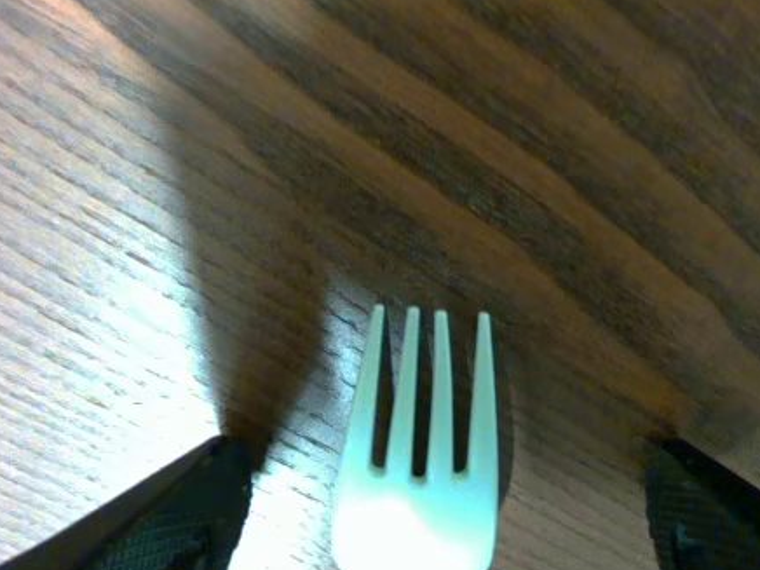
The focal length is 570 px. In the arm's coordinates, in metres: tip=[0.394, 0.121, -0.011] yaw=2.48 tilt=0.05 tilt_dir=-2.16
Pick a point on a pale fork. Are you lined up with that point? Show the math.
Pale fork: at (413, 527)
Spot straight below the gripper: (434, 468)
Offset right in the picture ≈ -0.003 m
Offset up in the picture ≈ 0.002 m
Picture right, in the arm's axes = (cos(yaw), sin(yaw)) = (cos(2.48), sin(2.48)) = (-0.789, 0.614)
Picture up, in the arm's axes = (-sin(yaw), cos(yaw)) = (-0.614, -0.789)
Move = offset right · picture right + offset up · picture up = -0.003 · (-0.789, 0.614) + 0.002 · (-0.614, -0.789) = (0.001, -0.003) m
New position = tip + move = (0.394, 0.121) + (0.001, -0.003) = (0.395, 0.118) m
Length of the move = √(0.001² + (-0.003)²) = 0.003 m
Lined up (within 0.02 m)? 0.003 < 0.02, so yes
